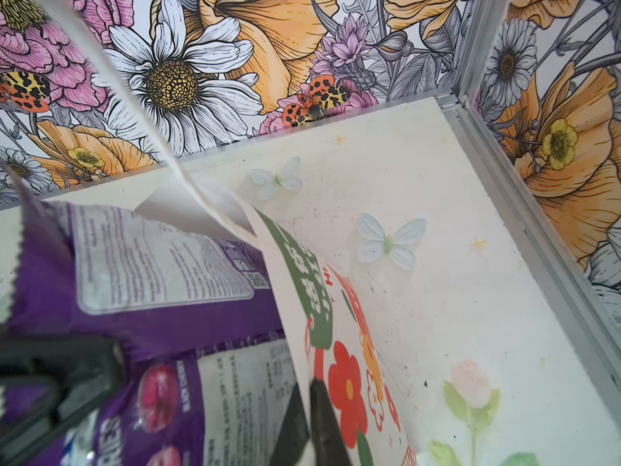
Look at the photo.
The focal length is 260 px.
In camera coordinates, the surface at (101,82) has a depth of 19.5 in.
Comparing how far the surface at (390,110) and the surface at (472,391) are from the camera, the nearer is the surface at (472,391).
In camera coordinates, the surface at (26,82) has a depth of 18.8 in.
